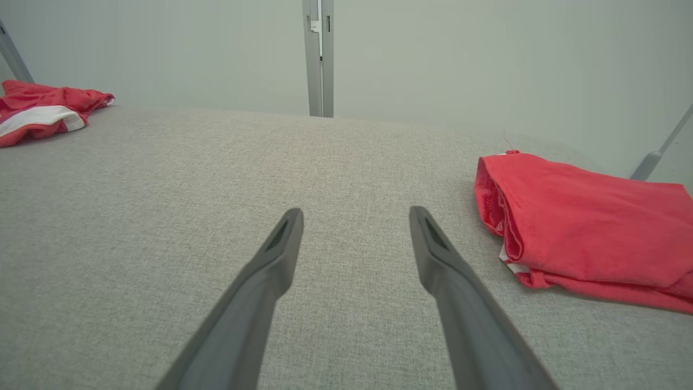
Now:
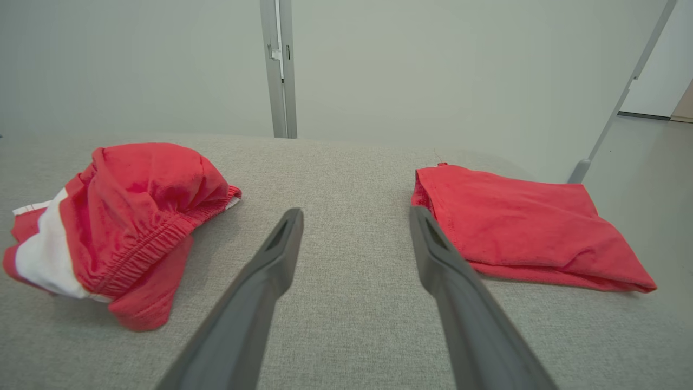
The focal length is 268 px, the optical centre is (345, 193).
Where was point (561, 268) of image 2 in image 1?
[662, 288]
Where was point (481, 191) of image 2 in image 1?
[563, 188]
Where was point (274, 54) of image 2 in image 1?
[313, 26]
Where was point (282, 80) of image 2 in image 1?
[321, 57]
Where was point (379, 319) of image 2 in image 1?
[441, 338]
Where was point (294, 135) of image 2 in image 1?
[331, 114]
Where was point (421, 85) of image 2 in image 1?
[473, 61]
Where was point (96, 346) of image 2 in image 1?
[127, 342]
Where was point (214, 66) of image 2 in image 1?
[250, 40]
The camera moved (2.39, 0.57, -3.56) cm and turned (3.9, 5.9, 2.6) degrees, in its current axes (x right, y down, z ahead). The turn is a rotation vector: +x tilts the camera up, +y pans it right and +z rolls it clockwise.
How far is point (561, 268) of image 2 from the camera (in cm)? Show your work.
In image 1: (662, 288)
Lens distortion: too large to triangulate
Depth by eye: about 24.7 cm
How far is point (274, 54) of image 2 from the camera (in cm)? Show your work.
In image 1: (313, 26)
Lens distortion: small
With the camera's turn undone = (313, 26) rotated by (-3.9, -5.9, -2.6) degrees = (279, 50)
Disparity in x = 279 - 274 = 5 px, too small to triangulate
Depth by eye: about 73.2 cm
